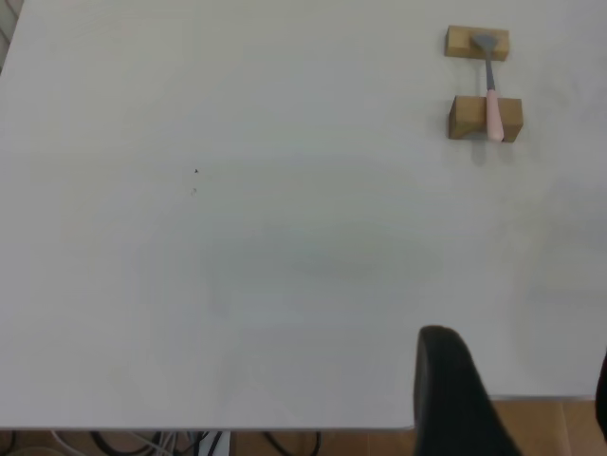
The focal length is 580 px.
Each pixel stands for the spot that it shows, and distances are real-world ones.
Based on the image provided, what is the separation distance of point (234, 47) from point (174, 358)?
0.334 metres

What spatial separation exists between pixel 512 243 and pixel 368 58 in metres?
0.244

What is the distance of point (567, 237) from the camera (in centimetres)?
51.5

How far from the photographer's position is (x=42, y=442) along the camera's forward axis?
3.903 ft

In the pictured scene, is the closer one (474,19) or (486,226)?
(486,226)

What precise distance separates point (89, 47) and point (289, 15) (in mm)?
216

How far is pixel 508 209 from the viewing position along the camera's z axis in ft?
1.734

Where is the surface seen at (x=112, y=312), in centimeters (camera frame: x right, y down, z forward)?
(-16.6, 6.5, 49.3)

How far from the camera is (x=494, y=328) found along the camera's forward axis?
481 millimetres

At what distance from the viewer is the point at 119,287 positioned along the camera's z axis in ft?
1.647

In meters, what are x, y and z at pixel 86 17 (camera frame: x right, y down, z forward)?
(-0.243, -0.237, 0.640)

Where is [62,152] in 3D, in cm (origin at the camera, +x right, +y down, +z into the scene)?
(-23.8, -7.9, 56.3)

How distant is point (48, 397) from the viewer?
1.521 feet

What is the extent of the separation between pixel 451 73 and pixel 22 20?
46.6 centimetres

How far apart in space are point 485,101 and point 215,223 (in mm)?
271

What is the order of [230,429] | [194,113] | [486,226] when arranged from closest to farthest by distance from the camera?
[230,429] → [486,226] → [194,113]

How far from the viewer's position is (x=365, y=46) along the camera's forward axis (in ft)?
2.022

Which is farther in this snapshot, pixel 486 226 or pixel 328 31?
pixel 328 31

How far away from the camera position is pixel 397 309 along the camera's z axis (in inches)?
19.27

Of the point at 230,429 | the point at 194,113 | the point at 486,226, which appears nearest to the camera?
the point at 230,429

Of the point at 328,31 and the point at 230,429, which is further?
the point at 328,31

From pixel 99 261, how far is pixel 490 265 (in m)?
0.342

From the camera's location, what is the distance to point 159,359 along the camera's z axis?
47.5cm
